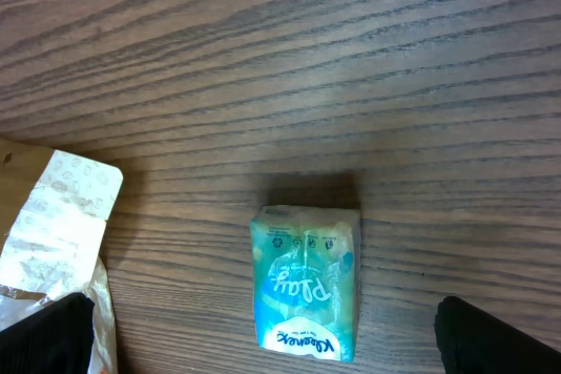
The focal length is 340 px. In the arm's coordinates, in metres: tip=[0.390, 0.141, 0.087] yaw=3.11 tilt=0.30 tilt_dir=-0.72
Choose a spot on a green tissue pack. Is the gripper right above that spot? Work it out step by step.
Green tissue pack: pixel (306, 285)
Going straight down, the gripper lands at: (300, 246)
Gap right in the picture ≈ 0.004 m
Gap up in the picture ≈ -0.016 m
Picture right, in the arm's axes = (cos(yaw), sin(yaw)) = (cos(3.11), sin(3.11)) = (-1.000, 0.032)
Picture up, in the arm's axes = (-sin(yaw), cos(yaw)) = (-0.032, -1.000)
Move = gap right × picture right + gap up × picture up = 0.004 × (-1.000, 0.032) + (-0.016) × (-0.032, -1.000) = (-0.003, 0.016) m
Target = tip + move = (0.390, 0.141) + (-0.003, 0.016) = (0.387, 0.157) m
Length of the move = √((-0.003)² + 0.016²) = 0.016 m
Lined up (within 0.02 m)? 0.016 < 0.02, so yes
